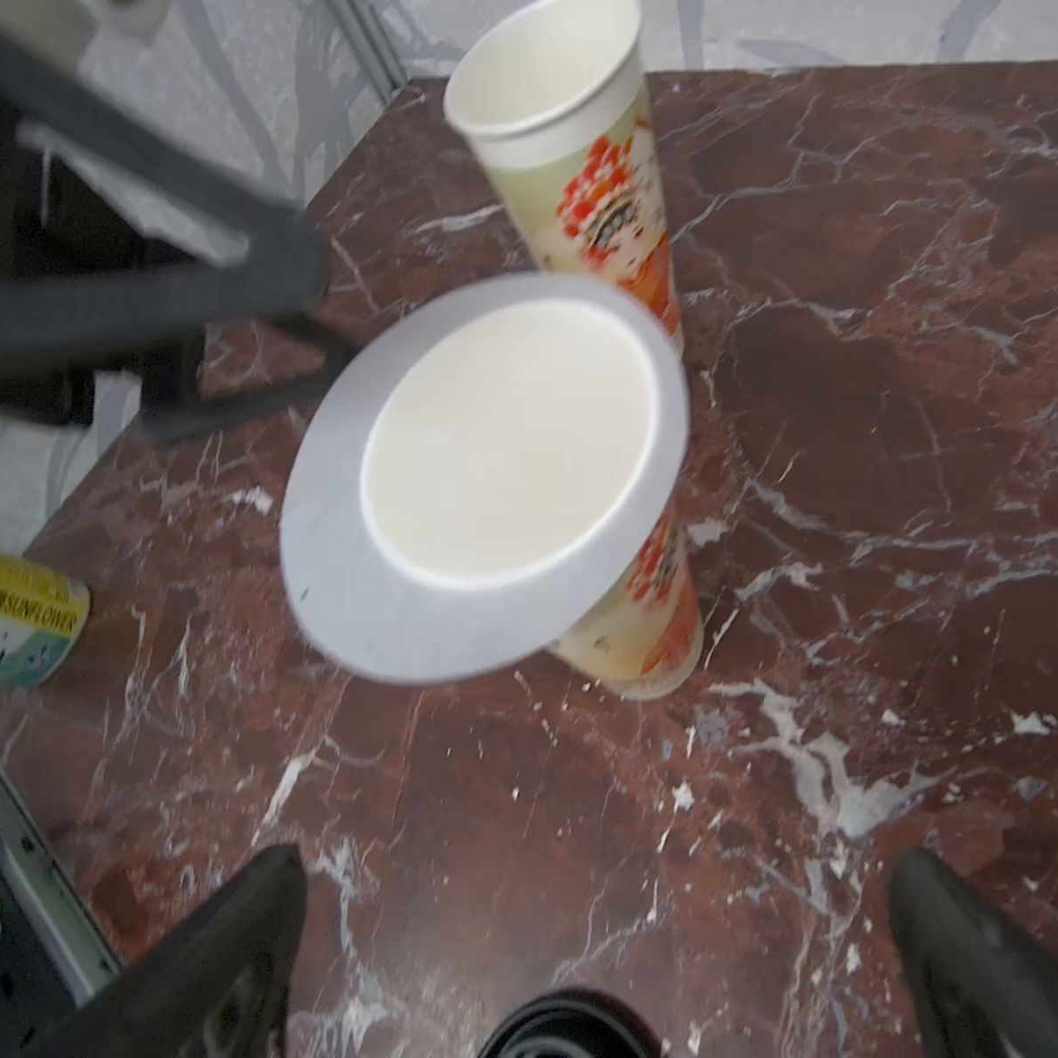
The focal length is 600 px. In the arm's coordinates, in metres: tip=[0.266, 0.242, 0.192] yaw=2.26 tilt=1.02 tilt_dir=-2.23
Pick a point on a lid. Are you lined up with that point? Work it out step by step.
Lid: at (495, 438)
Where the gripper would land if lowered vertically: (738, 888)
Gap right in the picture ≈ -0.034 m
Gap up in the picture ≈ 0.099 m
Picture right, in the arm's axes = (cos(yaw), sin(yaw)) = (cos(2.26), sin(2.26)) = (-0.636, 0.772)
Picture up, in the arm's axes = (-sin(yaw), cos(yaw)) = (-0.772, -0.636)
Move = gap right * picture right + gap up * picture up = -0.034 * (-0.636, 0.772) + 0.099 * (-0.772, -0.636) = (-0.055, -0.089) m
New position = tip + move = (0.266, 0.242) + (-0.055, -0.089) = (0.211, 0.153) m
Length of the move = sqrt((-0.055)^2 + (-0.089)^2) = 0.105 m
Lined up (within 0.02 m)? 0.105 >= 0.02, so no
